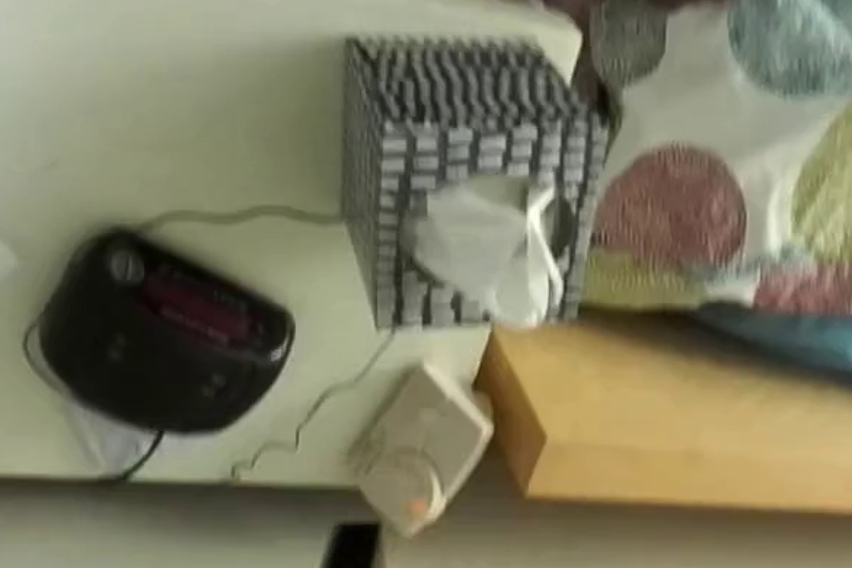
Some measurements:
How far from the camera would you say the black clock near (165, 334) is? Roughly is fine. 63 centimeters
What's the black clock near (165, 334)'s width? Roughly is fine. 14 centimeters
